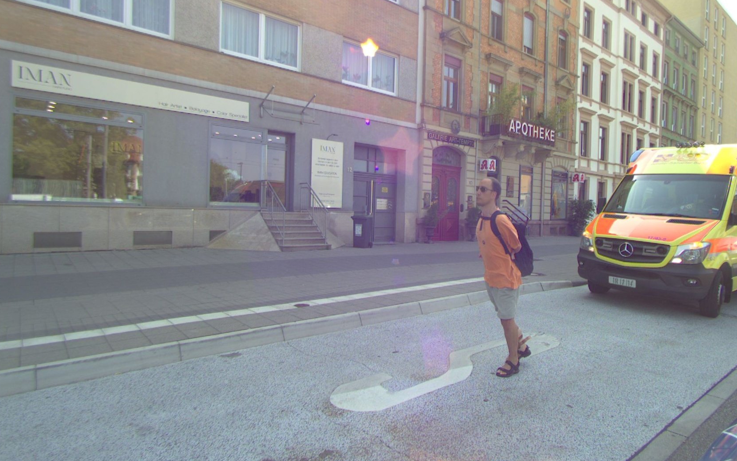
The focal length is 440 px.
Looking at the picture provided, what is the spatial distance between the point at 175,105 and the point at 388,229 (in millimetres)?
8818

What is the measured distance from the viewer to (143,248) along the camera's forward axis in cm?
1150

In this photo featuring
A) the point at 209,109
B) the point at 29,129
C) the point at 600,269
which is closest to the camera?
the point at 600,269

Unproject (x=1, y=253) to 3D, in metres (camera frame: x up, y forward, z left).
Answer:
(-0.48, 9.82, 7.92)

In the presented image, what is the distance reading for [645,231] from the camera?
641 cm

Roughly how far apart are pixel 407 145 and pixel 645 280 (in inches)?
468

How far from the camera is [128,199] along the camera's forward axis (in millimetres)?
11676

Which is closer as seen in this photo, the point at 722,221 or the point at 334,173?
the point at 722,221

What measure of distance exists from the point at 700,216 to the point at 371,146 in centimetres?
1177

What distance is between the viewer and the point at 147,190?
459 inches

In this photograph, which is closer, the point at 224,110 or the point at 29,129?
the point at 224,110

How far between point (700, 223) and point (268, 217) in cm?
1025

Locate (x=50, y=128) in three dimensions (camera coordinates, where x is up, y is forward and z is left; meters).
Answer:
(3.29, 14.98, 10.63)

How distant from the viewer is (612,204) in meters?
7.74

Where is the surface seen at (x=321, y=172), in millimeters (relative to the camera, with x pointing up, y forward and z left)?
(1870, 14767, 1591)

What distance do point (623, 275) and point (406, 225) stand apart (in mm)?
11082

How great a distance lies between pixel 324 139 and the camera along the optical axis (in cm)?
1477

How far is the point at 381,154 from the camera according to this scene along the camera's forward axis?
17126mm

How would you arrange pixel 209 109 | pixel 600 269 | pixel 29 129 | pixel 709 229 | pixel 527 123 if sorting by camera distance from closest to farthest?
pixel 709 229 → pixel 600 269 → pixel 209 109 → pixel 29 129 → pixel 527 123

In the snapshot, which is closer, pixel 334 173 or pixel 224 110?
pixel 224 110

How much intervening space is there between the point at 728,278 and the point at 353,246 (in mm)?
9569

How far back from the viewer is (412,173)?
17405 millimetres

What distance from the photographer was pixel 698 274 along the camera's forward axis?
599cm
